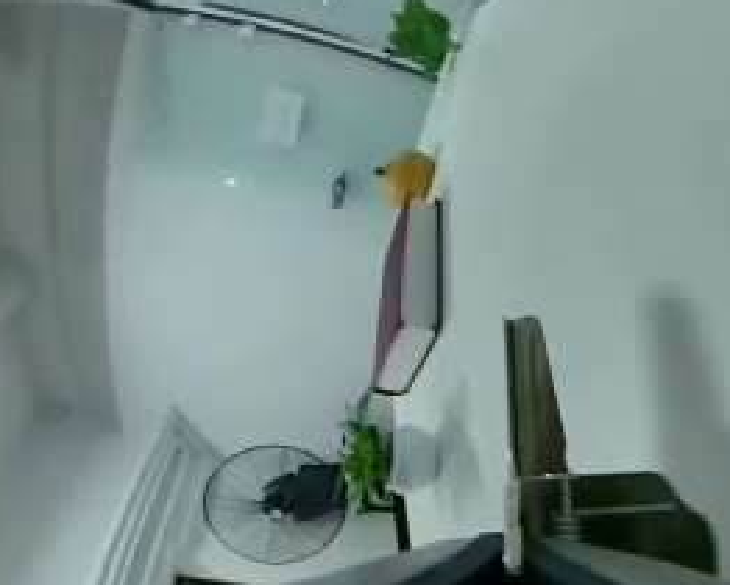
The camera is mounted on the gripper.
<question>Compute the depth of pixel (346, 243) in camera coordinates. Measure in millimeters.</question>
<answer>Around 2595 millimeters.</answer>
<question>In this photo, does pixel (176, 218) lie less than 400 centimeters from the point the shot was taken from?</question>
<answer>Yes.</answer>
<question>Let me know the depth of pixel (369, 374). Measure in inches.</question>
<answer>The camera is 118.6 inches from pixel (369, 374).</answer>
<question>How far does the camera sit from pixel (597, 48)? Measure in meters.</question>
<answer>Close to 0.250 meters.</answer>
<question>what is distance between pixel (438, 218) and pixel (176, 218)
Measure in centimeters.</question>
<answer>I get 231.8 centimeters.</answer>
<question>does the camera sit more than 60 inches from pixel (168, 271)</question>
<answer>Yes.</answer>
